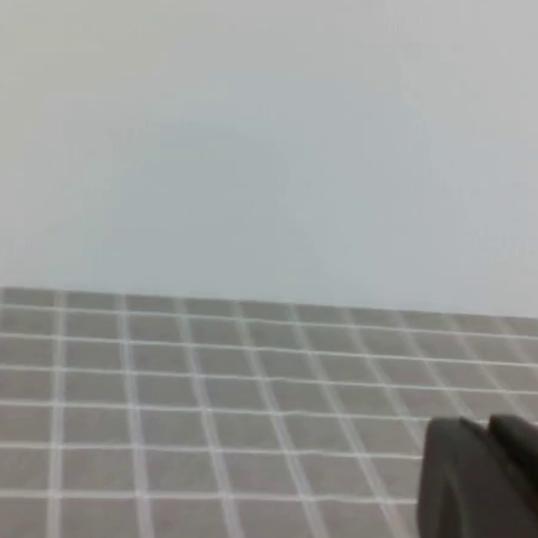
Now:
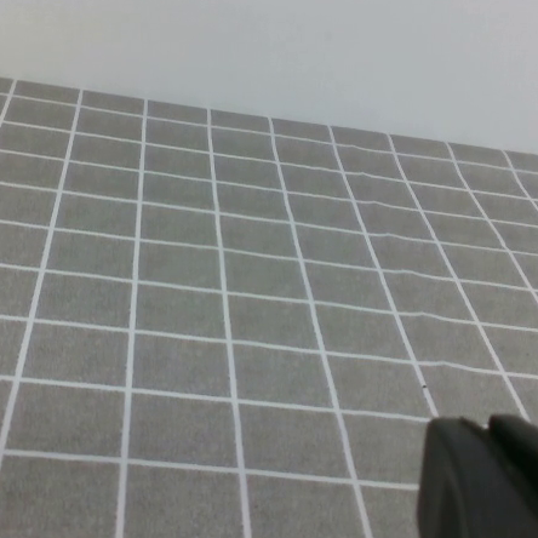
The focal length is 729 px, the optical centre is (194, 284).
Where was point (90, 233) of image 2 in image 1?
[7, 443]
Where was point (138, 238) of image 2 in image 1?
[55, 442]
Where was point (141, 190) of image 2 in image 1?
[58, 389]
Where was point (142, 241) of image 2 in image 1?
[59, 446]
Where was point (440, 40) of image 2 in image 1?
[326, 221]
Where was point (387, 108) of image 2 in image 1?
[287, 280]
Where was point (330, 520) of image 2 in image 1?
out of view
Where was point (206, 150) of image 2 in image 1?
[121, 338]
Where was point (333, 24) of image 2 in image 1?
[229, 214]
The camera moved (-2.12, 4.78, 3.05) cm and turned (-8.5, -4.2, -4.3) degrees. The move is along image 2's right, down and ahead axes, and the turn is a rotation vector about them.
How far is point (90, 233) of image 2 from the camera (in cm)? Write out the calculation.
Match in image 1: (7, 443)
Lens distortion: small
With the camera's turn undone = (7, 443) rotated by (8.5, 4.2, 4.3) degrees = (59, 319)
Parallax in y = 319 - 233 = 86 px
Pixels from centre = 319 - 284 = 35 px
Depth = (focal length * move down - pixels from centre * move ahead) / parallax = (729 * 4.78 - 35 * 3.05) / 86 = (3484.62 - 106.75) / 86 = 3377.87 / 86 = 39.3 cm
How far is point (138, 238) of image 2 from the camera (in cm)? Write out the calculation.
Match in image 1: (55, 442)
Lens distortion: small
With the camera's turn undone = (55, 442) rotated by (8.5, 4.2, 4.3) degrees = (105, 322)
Parallax in y = 322 - 238 = 84 px
Pixels from centre = 322 - 284 = 38 px
Depth = (focal length * move down - pixels from centre * move ahead) / parallax = (729 * 4.78 - 38 * 3.05) / 84 = (3484.62 - 115.9) / 84 = 3368.72 / 84 = 40.1 cm
